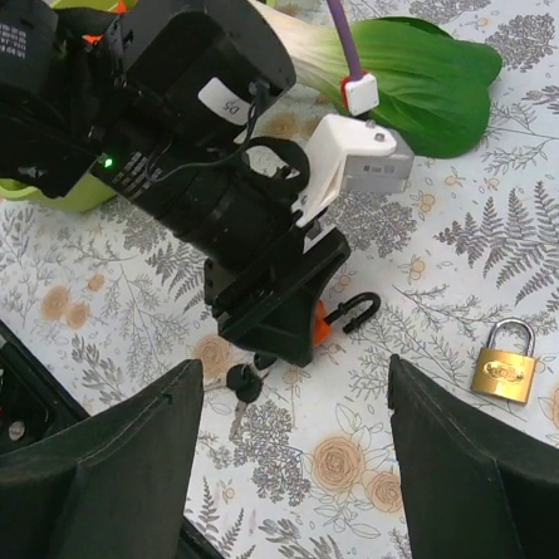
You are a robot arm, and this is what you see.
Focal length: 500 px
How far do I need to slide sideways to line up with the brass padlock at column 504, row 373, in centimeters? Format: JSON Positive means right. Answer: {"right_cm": 13.9}
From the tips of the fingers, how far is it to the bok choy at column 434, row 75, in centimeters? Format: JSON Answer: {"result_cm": 32.3}
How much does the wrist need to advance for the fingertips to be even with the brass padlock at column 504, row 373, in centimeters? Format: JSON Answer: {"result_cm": 9.8}
